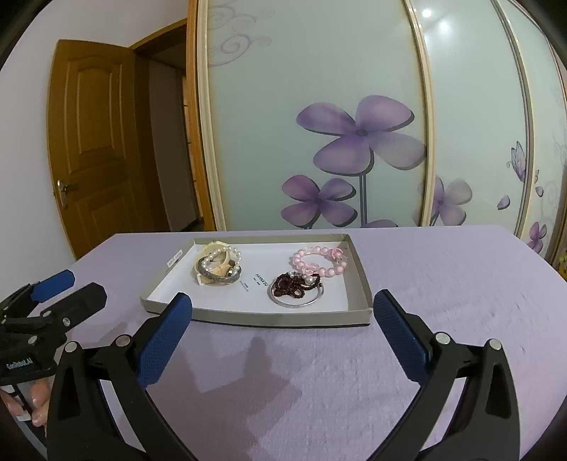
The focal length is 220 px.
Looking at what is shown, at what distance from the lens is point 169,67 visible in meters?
1.711

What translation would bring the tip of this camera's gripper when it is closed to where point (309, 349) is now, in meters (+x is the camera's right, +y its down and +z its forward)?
(0.025, 0.084, 0.069)

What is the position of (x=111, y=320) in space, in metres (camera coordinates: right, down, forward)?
(-0.251, 0.133, 0.226)

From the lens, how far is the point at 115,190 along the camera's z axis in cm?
120.3

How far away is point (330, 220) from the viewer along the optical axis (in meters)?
0.806

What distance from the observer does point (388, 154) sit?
0.675 m

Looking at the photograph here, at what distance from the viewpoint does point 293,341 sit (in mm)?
209

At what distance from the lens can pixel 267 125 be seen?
69.0 centimetres

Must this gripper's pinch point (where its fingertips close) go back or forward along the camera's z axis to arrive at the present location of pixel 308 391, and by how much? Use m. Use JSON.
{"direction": "forward", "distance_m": 0.024}

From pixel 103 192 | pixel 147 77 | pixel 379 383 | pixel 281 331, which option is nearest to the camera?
pixel 379 383

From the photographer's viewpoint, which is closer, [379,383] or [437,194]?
[379,383]

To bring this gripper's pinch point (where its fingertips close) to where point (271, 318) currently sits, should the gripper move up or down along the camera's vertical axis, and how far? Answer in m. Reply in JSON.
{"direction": "down", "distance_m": 0.057}

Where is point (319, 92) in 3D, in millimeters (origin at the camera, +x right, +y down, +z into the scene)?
(121, -462, 620)

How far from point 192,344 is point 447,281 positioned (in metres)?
0.357

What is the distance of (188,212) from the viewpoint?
2.475 m

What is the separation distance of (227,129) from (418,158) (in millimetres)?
705

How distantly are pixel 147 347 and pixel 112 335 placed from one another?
0.246m

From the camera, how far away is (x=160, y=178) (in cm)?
184.4

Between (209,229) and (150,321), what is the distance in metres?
0.815

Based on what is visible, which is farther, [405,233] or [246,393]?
[405,233]

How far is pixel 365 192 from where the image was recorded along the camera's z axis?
744 mm

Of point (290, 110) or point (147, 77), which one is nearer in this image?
point (290, 110)

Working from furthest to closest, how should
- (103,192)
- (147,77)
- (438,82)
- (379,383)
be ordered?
1. (147,77)
2. (103,192)
3. (438,82)
4. (379,383)

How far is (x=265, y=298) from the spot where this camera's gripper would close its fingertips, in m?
0.158

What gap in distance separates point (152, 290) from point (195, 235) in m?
0.235

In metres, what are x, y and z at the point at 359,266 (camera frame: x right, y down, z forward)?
(0.107, 0.051, 0.288)

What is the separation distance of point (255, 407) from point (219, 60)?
0.920 meters
